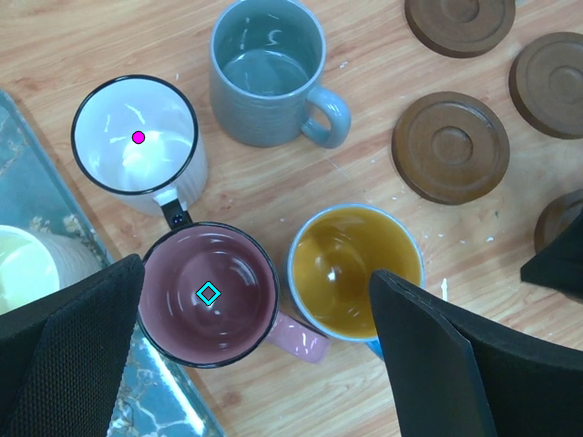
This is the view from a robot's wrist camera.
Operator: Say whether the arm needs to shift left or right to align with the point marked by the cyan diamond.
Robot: left
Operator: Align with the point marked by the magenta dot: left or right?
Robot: left
